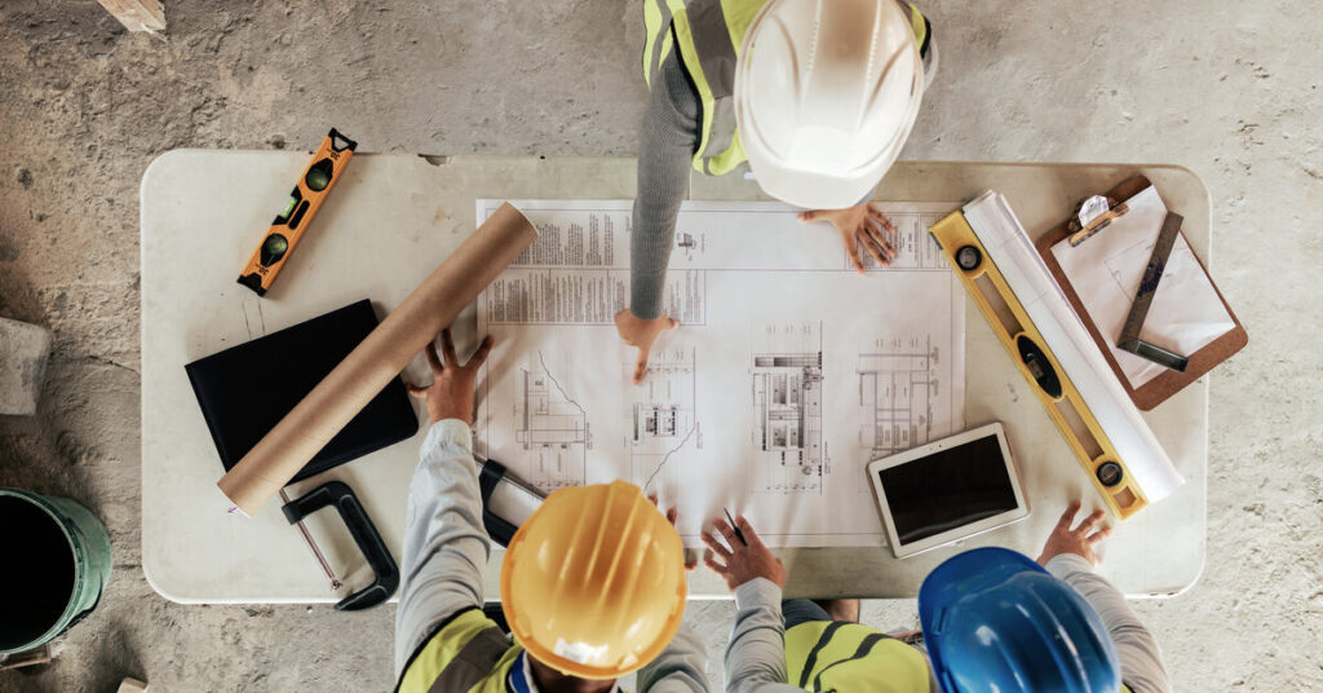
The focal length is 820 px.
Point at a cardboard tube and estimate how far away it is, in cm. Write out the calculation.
Location: (376, 360)
Opposite edges: (233, 502), (525, 216)
Size in pixels = sqrt((525 - 233)^2 + (502 - 216)^2) = 409 px
True size: about 65.9 cm
Distance = focal length * true size / size in pixels = 820 * 65.9 / 409 = 132.1 cm
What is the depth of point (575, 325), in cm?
142.0
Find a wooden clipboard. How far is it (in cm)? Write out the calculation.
Location: (1167, 378)
Opposite edges: (1061, 224), (1197, 378)
Size in pixels = sqrt((1197 - 1061)^2 + (378 - 224)^2) = 205 px
True size: about 35.5 cm
Distance = focal length * true size / size in pixels = 820 * 35.5 / 205 = 142.0 cm
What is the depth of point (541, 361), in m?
1.415
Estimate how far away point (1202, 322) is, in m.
1.429
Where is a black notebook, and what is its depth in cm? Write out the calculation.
Location: (287, 379)
Opposite edges: (195, 389), (406, 392)
Size in pixels = sqrt((406 - 195)^2 + (392 - 389)^2) = 211 px
True size: about 35.4 cm
Distance = focal length * true size / size in pixels = 820 * 35.4 / 211 = 137.6 cm
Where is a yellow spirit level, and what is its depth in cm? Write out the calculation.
Location: (1058, 380)
Opposite edges: (942, 219), (1151, 497)
Size in pixels = sqrt((1151 - 942)^2 + (497 - 219)^2) = 348 px
True size: about 60.1 cm
Distance = focal length * true size / size in pixels = 820 * 60.1 / 348 = 141.6 cm
